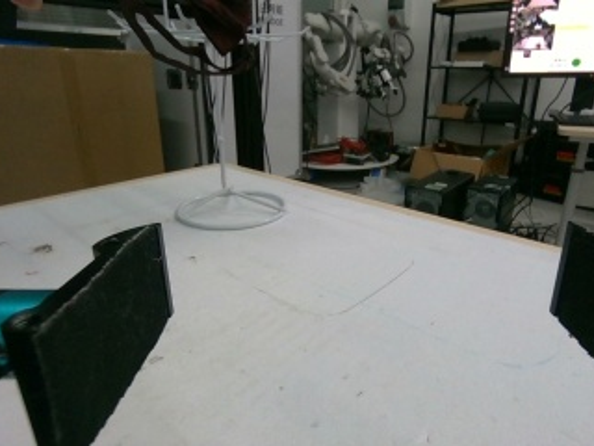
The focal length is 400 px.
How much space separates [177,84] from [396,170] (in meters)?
1.923

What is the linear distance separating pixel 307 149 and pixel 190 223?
2889mm

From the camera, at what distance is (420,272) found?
13.87 inches

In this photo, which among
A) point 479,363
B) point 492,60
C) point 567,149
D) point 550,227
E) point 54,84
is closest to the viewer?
point 479,363

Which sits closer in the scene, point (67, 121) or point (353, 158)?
point (67, 121)

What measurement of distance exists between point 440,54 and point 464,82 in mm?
296

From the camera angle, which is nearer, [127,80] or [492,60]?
[127,80]

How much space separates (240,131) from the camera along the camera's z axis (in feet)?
4.408

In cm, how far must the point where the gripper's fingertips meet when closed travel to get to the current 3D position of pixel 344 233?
33.3

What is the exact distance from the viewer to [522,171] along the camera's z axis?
101.46 inches

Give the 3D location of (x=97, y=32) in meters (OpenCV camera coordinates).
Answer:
(-0.985, -0.944, 2.036)

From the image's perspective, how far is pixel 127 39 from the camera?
2.143 meters

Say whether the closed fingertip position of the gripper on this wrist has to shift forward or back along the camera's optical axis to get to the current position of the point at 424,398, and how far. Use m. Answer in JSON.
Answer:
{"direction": "forward", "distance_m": 0.106}

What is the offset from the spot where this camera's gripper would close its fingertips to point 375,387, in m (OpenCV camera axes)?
(0.031, 0.085, 0.116)

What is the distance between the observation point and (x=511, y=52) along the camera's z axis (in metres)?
1.491

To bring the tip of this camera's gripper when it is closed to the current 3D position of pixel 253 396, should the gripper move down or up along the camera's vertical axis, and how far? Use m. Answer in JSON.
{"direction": "down", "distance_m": 0.088}

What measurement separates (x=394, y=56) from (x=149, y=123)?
7.071 feet

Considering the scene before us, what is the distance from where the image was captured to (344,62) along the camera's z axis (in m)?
2.983

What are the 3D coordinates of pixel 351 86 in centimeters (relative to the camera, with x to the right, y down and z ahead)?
(41.7, -102.7, 301.5)

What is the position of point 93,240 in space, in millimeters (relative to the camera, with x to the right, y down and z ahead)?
(-215, 19, 437)

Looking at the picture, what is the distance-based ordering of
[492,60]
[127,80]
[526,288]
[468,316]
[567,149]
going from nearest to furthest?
[468,316] < [526,288] < [127,80] < [567,149] < [492,60]

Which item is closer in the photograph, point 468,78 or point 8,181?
point 8,181

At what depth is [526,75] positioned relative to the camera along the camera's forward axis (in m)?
1.489

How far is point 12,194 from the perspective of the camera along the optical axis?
5.683ft

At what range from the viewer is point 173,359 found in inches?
10.04

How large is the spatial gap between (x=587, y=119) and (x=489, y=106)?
5.387 ft

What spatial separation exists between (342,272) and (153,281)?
28.4cm
